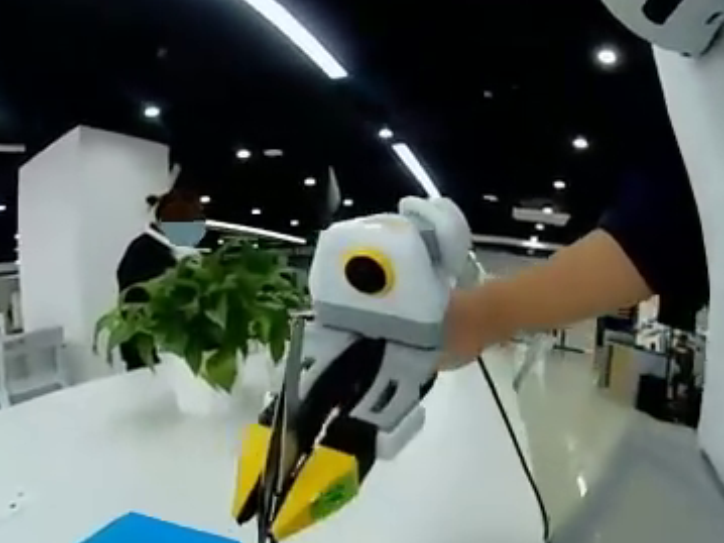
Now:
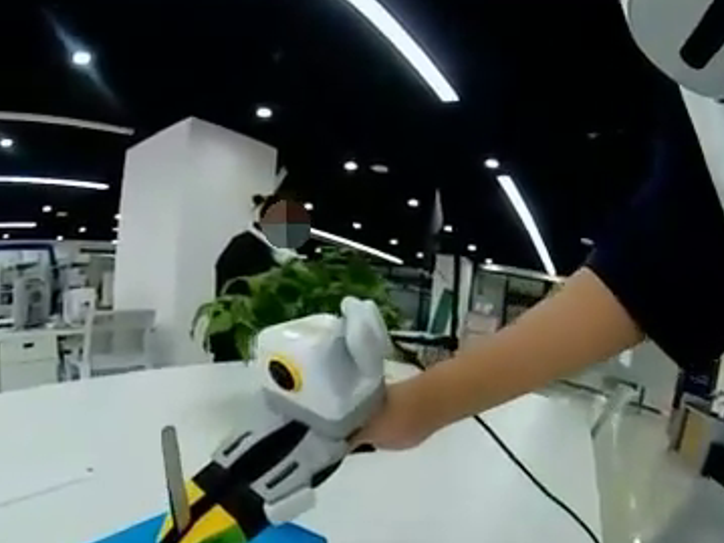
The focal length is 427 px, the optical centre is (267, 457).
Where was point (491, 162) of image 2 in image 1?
[385, 132]
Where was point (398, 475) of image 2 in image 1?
hidden
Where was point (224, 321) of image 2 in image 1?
[124, 332]
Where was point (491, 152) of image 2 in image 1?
[385, 122]
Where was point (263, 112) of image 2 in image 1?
[151, 111]
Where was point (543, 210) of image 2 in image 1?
[443, 173]
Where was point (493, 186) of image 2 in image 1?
[388, 155]
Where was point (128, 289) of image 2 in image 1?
[35, 309]
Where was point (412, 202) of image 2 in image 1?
[309, 181]
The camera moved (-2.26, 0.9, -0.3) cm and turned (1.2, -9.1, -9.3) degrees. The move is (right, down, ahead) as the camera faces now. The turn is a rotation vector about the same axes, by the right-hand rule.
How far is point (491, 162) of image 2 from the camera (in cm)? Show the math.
In image 1: (385, 132)
Lens distortion: too large to triangulate
Depth by eye ≈ 290.0 cm
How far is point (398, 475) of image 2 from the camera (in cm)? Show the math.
In image 1: hidden, so can't triangulate
Depth by eye ≈ 58.6 cm
